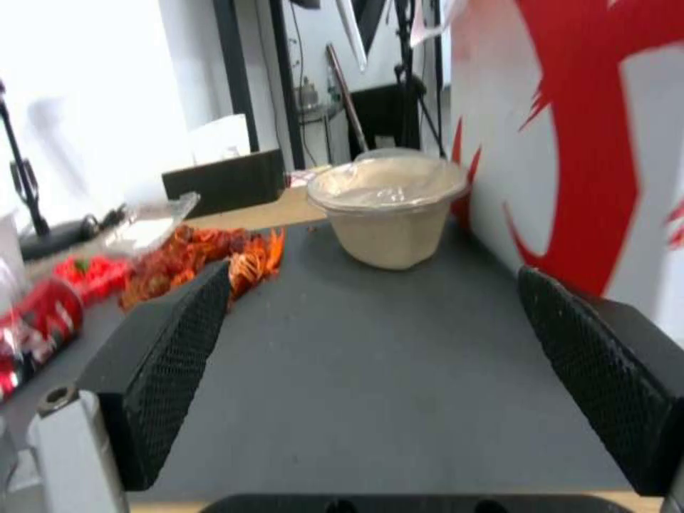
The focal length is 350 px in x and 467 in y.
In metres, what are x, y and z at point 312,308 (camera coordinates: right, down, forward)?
(-0.029, 0.037, 0.325)

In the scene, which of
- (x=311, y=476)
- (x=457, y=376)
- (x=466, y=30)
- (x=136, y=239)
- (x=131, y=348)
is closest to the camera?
(x=131, y=348)

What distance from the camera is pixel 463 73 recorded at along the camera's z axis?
0.32m

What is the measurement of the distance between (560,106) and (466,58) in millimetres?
130

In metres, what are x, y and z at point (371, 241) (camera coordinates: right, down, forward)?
(0.027, -0.011, 0.336)

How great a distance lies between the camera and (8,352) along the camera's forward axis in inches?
11.52

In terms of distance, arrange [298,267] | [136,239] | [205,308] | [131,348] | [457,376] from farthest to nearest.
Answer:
[136,239]
[298,267]
[457,376]
[205,308]
[131,348]

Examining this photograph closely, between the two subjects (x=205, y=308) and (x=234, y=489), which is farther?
(x=234, y=489)

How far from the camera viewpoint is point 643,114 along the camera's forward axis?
0.501 feet

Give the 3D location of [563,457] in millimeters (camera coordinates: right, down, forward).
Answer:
(104, 71, 161)

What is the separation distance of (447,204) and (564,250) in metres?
0.10

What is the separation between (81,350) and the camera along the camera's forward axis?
0.34 metres

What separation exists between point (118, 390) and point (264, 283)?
32.2 cm

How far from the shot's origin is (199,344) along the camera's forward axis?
3.79 inches

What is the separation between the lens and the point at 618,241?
0.17 metres

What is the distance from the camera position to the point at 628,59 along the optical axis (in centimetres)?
15.6

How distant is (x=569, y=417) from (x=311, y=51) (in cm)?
254.1

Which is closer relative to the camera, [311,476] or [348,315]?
[311,476]

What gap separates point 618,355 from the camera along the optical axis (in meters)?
0.08

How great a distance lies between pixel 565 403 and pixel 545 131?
0.12 m

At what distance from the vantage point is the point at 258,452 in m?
0.20

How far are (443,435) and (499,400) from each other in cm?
3.8

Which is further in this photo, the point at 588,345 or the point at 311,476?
the point at 311,476
